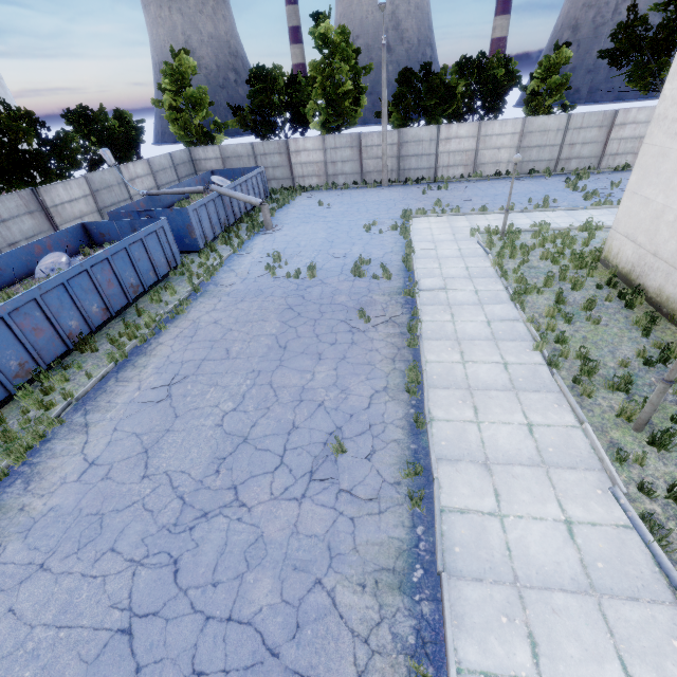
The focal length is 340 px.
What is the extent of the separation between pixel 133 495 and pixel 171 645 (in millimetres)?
2795

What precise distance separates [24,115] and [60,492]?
67.6 ft

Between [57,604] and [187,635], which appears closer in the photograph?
[187,635]

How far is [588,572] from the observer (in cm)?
488

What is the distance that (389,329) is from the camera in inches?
409

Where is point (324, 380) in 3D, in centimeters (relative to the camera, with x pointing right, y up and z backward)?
(-37, -108, -876)

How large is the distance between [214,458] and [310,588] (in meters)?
3.22

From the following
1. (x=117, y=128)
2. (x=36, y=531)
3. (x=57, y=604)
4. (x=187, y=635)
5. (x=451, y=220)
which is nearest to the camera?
(x=187, y=635)

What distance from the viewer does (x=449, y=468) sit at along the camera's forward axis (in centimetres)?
635

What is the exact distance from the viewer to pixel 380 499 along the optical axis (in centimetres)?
604

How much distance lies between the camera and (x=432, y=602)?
476 cm

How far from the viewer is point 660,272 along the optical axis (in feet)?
32.2

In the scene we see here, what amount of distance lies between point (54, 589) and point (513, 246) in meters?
16.0

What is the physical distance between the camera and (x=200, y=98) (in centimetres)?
2811

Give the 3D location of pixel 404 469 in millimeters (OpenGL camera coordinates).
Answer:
(1266, -2503, -6484)

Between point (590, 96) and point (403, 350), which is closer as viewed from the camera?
point (403, 350)

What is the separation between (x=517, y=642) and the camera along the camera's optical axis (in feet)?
14.3

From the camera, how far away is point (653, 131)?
1017 cm

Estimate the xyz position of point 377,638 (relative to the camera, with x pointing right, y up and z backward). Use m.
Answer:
(0.51, -3.98, -4.50)

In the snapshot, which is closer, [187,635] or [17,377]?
[187,635]

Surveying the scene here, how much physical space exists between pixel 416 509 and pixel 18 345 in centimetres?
1094

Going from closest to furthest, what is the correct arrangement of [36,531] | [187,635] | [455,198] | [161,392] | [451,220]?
[187,635] < [36,531] < [161,392] < [451,220] < [455,198]

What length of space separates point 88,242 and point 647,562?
21.2m
